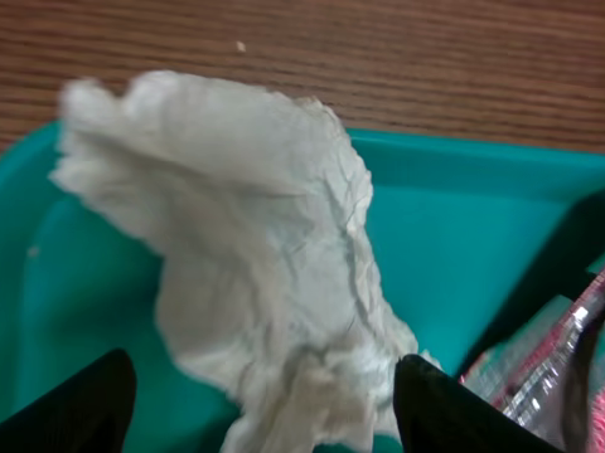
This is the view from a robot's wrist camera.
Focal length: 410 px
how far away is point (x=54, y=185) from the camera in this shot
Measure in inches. roughly 4.7 inches
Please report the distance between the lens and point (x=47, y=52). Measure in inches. roughly 4.9 inches
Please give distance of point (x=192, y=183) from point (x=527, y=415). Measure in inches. roughly 4.4 inches
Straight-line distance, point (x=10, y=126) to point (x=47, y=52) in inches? roughly 1.1 inches
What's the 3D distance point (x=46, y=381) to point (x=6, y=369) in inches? roughly 0.5 inches
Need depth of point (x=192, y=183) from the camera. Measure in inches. roughly 4.2 inches
